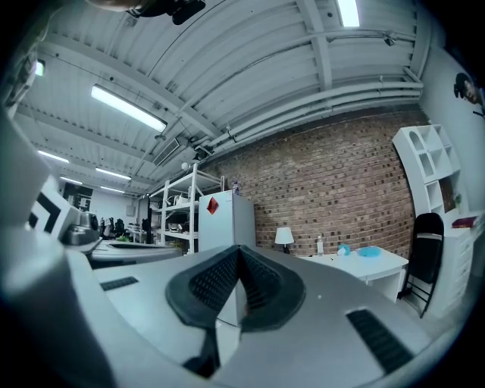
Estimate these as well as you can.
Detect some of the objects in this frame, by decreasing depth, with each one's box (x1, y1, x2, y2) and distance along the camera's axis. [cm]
- white metal storage rack: [151, 164, 225, 253]; 184.4 cm
- white table lamp: [275, 227, 294, 254]; 113.7 cm
- white refrigerator: [199, 190, 255, 326]; 109.8 cm
- clear plastic bottle: [317, 235, 324, 256]; 102.2 cm

